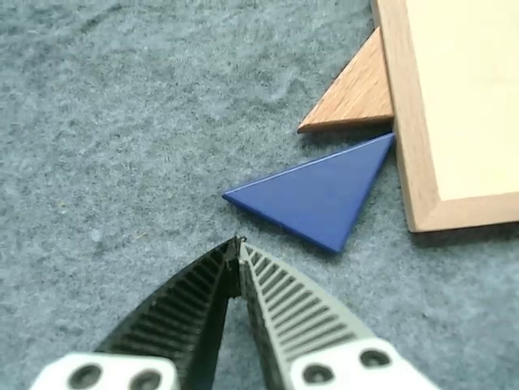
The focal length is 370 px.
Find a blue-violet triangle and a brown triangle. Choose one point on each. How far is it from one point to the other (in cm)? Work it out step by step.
Blue-violet triangle: at (320, 196), depth ≈ 13.0 cm
Brown triangle: at (357, 89), depth ≈ 13.2 cm
Difference in the image plane ≈ 4.0 cm
Depth difference = 13.2 - 13.0 = 0.2 cm
Distance = sqrt(difference in the image plane^2 + depth difference^2) = sqrt(4.0^2 + 0.2^2) = 4.0 cm
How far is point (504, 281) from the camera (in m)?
0.126
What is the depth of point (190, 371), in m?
0.078
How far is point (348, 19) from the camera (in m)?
0.144
